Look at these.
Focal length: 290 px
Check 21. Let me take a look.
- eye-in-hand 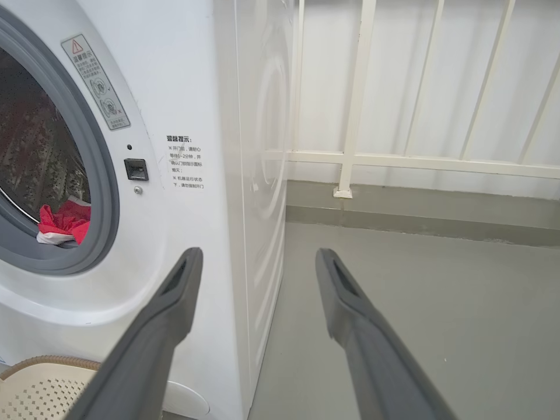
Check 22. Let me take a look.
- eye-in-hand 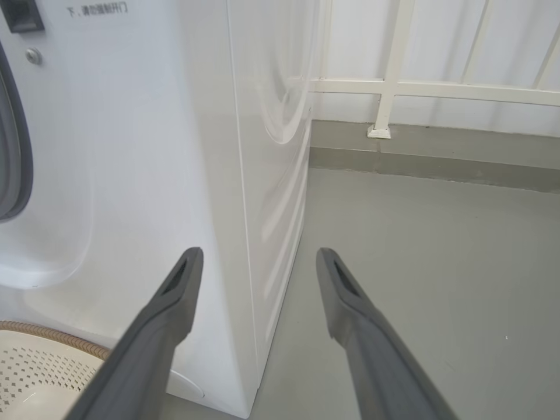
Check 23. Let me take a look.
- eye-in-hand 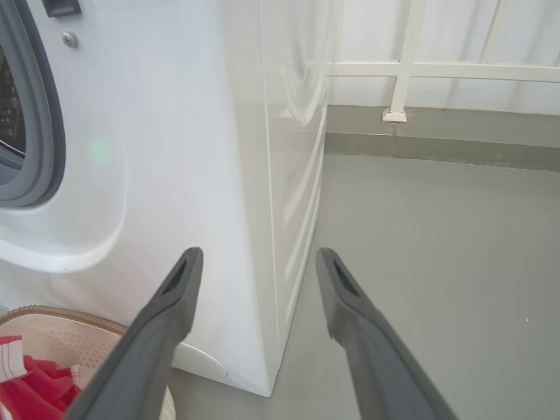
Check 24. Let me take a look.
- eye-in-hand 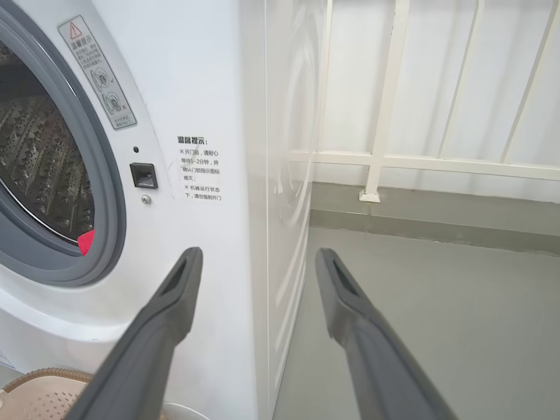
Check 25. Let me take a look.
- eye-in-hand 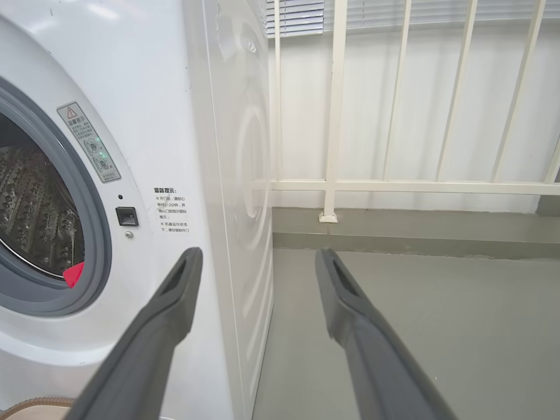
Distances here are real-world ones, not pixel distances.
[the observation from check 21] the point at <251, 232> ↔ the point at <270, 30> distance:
251 mm
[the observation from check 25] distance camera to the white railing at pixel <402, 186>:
1223 mm
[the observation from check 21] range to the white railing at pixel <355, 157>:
1211 mm
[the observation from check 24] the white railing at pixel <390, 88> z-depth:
1018 mm
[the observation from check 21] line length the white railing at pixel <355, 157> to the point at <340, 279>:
1175 mm
